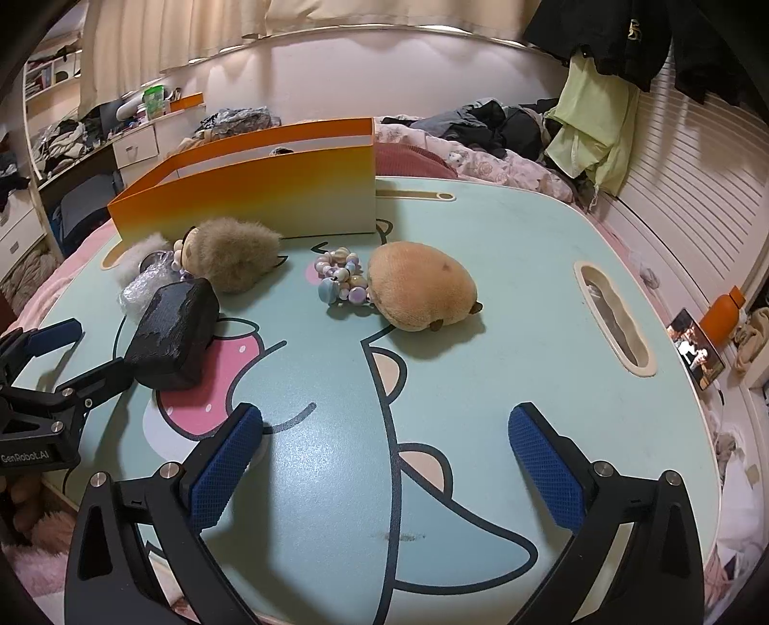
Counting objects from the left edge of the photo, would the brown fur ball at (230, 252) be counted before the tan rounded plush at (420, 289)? Yes.
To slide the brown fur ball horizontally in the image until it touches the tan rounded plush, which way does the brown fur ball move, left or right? Right.
